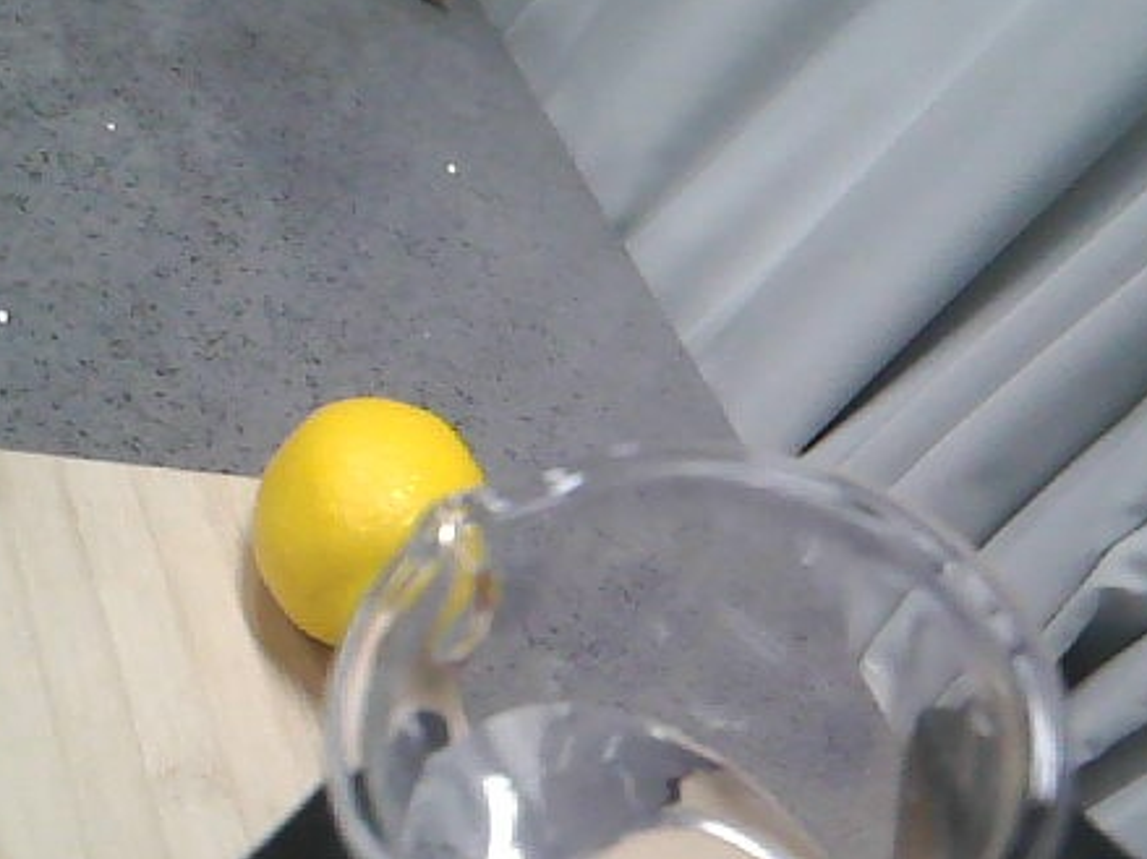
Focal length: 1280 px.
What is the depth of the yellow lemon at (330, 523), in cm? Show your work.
Physical size ≈ 6.7 cm
Edge pixels: (270, 592), (431, 410)
Size in pixels = √((431 - 270)² + (592 - 410)²) = 243 px
Distance = focal length · physical size / size in pixels = 1280 · 6.7 / 243 = 35.3 cm
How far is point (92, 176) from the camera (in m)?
0.470
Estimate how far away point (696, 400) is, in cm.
71.6
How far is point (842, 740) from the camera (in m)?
0.117
